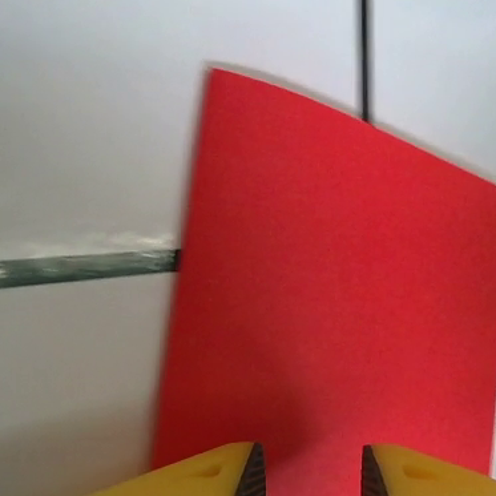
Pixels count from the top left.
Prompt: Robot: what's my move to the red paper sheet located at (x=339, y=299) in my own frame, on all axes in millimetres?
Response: right: 6 / up: 18 / forward: 29

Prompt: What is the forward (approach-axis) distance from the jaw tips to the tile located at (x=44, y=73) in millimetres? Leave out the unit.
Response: 13

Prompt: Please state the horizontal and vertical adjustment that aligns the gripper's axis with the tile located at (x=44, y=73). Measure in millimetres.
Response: left: 40 / up: 65

